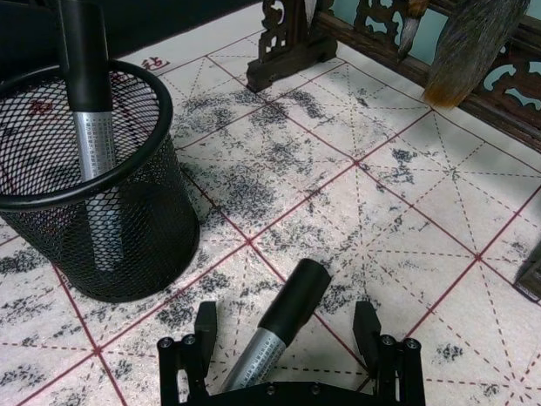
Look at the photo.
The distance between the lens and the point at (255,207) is 23.1cm.
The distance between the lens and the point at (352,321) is 18.6cm.
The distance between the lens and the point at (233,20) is 37.9cm.
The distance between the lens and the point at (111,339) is 18.1cm.
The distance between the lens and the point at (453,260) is 20.7cm.
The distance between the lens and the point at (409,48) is 22.3cm.
